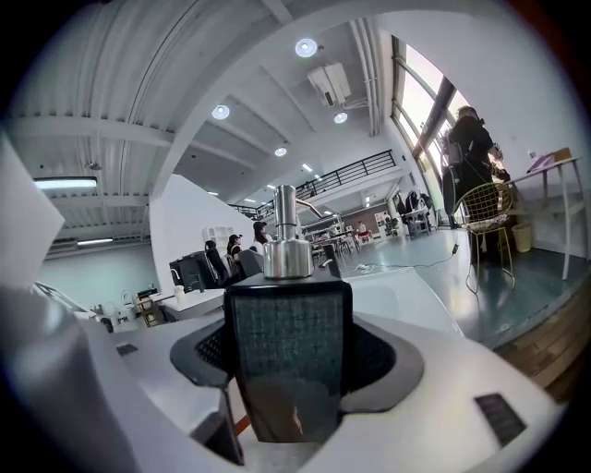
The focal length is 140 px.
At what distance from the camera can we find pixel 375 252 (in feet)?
10.707

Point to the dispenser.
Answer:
[287,360]

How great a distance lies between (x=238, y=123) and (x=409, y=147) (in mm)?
6468

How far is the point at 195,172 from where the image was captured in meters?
5.667

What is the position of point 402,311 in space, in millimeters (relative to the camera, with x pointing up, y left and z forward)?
(-162, -253, 263)

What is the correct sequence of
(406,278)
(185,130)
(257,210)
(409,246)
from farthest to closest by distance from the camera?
(257,210) → (409,246) → (185,130) → (406,278)

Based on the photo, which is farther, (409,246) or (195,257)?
(409,246)

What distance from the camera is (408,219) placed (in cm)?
374.1

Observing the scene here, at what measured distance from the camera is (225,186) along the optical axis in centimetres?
762.6

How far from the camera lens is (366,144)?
5.010m

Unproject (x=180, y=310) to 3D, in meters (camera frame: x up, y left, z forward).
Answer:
(-0.448, 0.756, 0.714)

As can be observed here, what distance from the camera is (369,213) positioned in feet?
23.776

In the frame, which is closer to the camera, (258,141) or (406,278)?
(406,278)

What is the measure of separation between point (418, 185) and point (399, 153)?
4.968 ft

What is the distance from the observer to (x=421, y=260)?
1627 millimetres

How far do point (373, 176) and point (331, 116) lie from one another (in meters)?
3.193

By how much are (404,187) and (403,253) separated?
4289mm

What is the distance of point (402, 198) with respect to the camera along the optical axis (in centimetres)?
456.0
